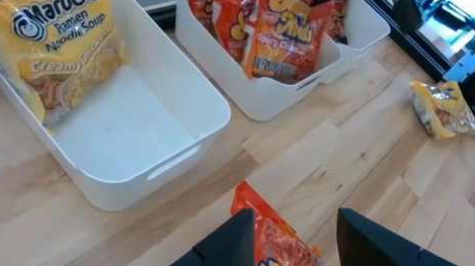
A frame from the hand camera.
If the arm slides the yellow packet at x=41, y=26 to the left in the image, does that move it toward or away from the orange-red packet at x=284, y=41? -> Away from.
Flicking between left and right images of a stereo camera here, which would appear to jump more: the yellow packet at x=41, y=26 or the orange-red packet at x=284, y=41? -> The yellow packet.
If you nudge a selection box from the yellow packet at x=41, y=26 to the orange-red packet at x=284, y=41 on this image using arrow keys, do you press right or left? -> Right.
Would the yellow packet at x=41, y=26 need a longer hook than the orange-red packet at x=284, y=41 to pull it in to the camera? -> No.
